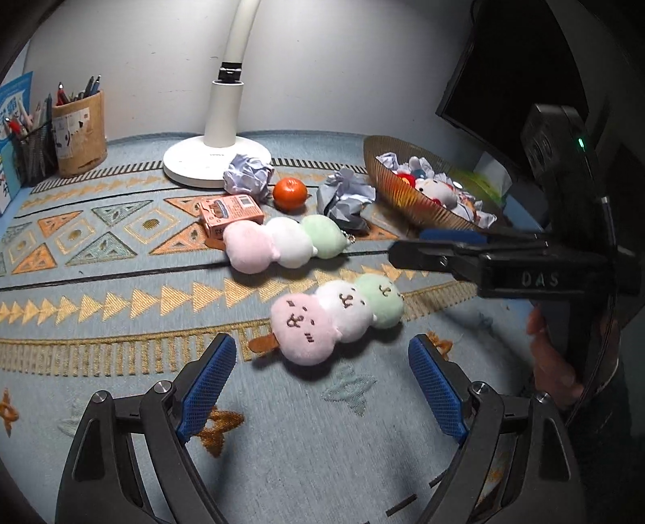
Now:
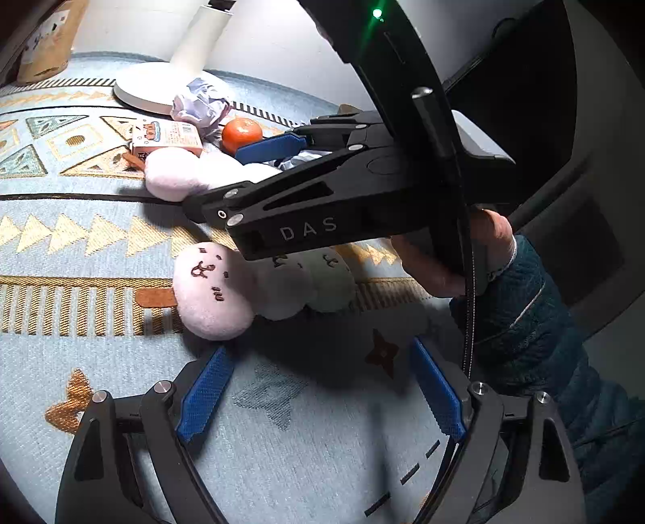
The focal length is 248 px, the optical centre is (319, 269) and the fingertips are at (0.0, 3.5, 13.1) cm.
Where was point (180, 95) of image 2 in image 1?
[228, 173]
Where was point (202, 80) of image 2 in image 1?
[242, 155]
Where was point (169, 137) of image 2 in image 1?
[234, 212]
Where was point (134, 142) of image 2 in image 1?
[208, 222]
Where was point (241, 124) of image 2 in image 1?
[286, 184]
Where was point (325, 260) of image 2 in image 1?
[381, 291]
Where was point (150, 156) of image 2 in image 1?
[226, 232]
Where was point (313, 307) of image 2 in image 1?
[375, 326]
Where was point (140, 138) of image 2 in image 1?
[212, 218]
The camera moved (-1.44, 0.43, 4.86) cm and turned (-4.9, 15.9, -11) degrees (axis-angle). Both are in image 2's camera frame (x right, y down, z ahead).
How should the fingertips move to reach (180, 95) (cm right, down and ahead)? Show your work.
Same point in image 1: (228, 173)
Lens distortion: too large to triangulate
Estimated depth ≈ 14.6 cm
Right of the camera ≈ -11.8 cm
Down from the camera ≈ -14.6 cm
From the fingertips = (right, down, depth) - fingertips = (-11.8, -14.6, 14.6) - (0.0, 3.5, 13.1) = (-11.8, -18.1, 1.5) cm
Is that point where the fingertips would close? no
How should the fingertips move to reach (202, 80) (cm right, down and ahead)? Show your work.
Same point in image 1: (242, 155)
Lens distortion: too large to triangulate
Estimated depth ≈ 15.4 cm
Right of the camera ≈ -10.4 cm
Down from the camera ≈ -16.8 cm
From the fingertips = (right, down, depth) - fingertips = (-10.4, -16.8, 15.4) - (0.0, 3.5, 13.1) = (-10.4, -20.3, 2.3) cm
Is that point where the fingertips would close? no
